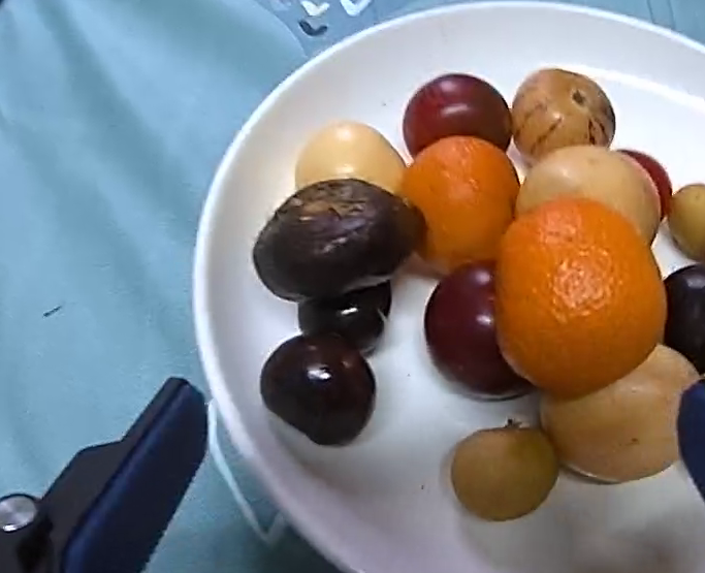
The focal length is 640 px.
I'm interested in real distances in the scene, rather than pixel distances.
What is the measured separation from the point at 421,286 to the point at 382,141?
0.167 feet

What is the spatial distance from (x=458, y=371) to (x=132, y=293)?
12.3 cm

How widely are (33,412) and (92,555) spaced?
147 millimetres

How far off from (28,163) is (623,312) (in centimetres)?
25.5

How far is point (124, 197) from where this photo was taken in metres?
0.249

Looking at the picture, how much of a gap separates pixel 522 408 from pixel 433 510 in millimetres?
44

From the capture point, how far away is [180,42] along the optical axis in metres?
0.297

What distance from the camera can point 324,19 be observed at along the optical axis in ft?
1.002

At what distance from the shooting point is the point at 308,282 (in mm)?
171

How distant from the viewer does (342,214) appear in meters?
0.168

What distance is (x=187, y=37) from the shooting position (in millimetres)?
298

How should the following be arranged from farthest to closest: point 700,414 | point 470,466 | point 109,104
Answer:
point 109,104 > point 470,466 > point 700,414

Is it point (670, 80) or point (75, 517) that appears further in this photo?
point (670, 80)

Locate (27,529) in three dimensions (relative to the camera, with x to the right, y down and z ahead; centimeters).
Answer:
(-4.6, 3.4, 7.6)

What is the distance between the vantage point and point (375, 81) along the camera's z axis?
0.809ft

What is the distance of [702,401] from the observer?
0.099 metres

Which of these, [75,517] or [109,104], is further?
[109,104]

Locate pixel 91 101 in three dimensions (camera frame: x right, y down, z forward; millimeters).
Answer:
(-128, -84, 280)

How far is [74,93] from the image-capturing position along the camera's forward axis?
11.18 inches

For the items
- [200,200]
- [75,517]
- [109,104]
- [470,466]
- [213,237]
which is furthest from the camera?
[109,104]

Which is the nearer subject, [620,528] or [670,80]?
[620,528]

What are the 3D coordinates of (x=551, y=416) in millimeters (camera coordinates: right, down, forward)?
(53, 36, 163)

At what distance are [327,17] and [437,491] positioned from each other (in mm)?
239
